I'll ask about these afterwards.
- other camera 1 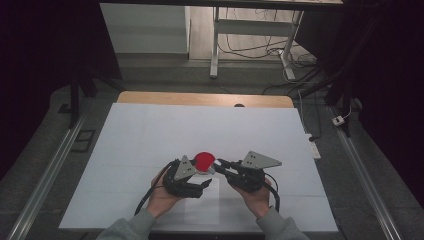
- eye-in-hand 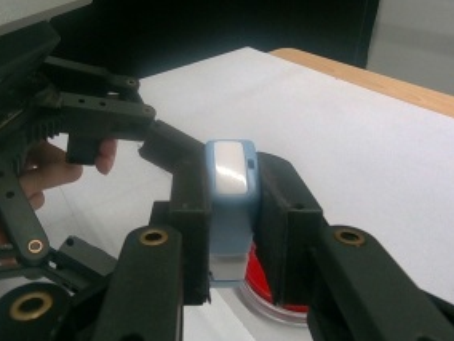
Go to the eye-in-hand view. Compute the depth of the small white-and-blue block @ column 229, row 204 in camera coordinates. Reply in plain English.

I'd say 9.1 centimeters.

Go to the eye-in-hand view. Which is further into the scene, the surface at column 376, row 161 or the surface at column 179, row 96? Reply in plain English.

The surface at column 179, row 96 lies farther out.

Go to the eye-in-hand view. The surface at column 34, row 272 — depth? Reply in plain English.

Depth: 12.1 centimeters.

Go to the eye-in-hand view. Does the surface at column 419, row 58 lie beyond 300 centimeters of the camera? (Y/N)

N

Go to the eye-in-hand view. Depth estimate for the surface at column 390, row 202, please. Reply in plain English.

Maybe 29.3 centimeters.

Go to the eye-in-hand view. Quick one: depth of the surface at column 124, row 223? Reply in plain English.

Roughly 28.3 centimeters.

